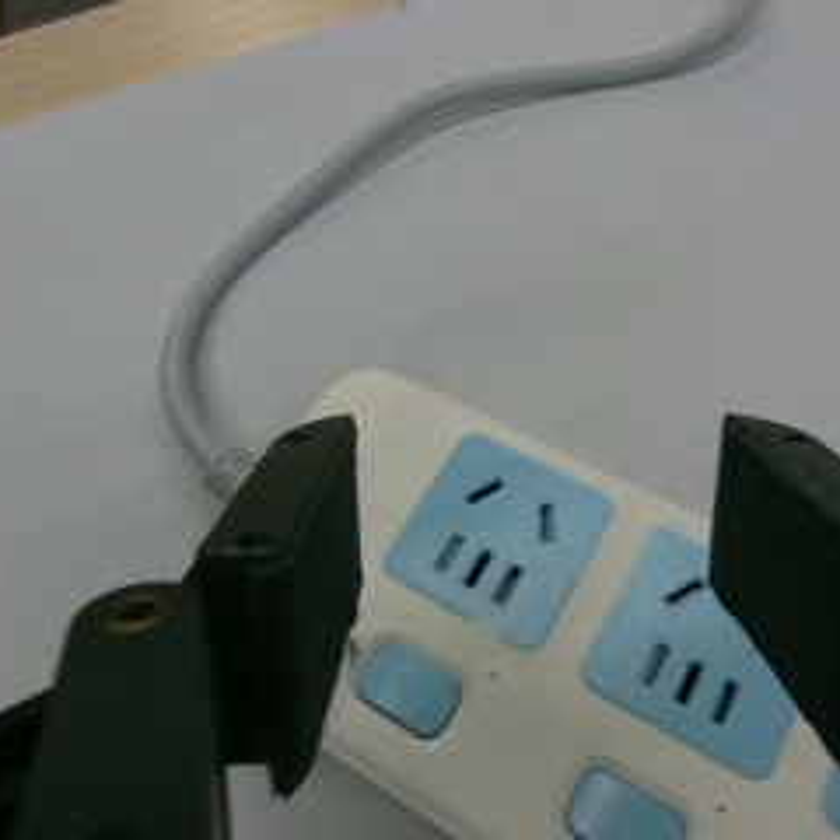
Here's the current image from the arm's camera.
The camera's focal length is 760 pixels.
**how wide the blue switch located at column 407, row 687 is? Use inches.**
0.4 in.

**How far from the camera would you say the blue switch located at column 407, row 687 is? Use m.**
0.132 m.

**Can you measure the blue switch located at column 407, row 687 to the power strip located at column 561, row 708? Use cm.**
2.7 cm.

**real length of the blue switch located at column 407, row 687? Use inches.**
0.7 in.

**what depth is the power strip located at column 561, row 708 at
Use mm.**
129 mm.

